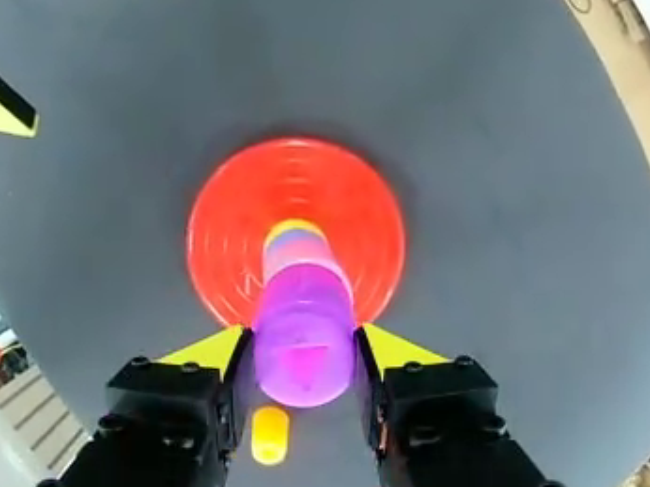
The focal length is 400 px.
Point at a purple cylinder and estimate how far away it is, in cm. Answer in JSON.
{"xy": [307, 313], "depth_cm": 10.0}
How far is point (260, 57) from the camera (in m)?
0.316
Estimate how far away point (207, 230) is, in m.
0.291
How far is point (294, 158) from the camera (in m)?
0.296
